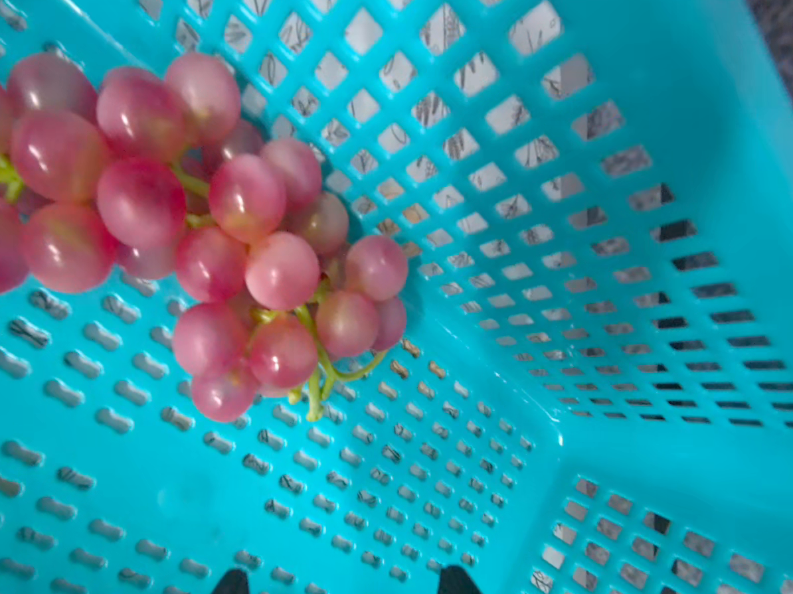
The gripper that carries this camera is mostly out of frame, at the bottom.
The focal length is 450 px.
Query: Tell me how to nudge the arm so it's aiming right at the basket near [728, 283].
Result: Go 9.0 cm to the right and 5.1 cm up.
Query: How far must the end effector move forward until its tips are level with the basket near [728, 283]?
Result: Approximately 3.4 cm.
